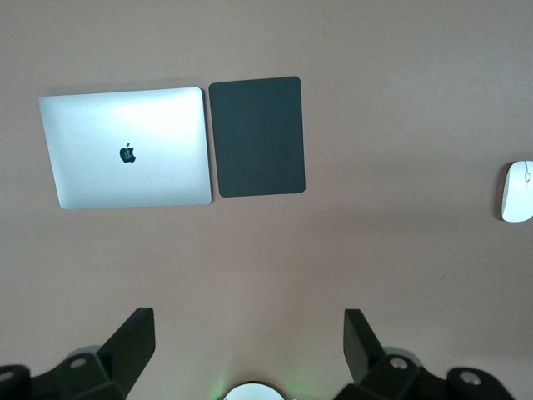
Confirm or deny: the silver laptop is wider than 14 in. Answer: no
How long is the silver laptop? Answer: 11.9 in
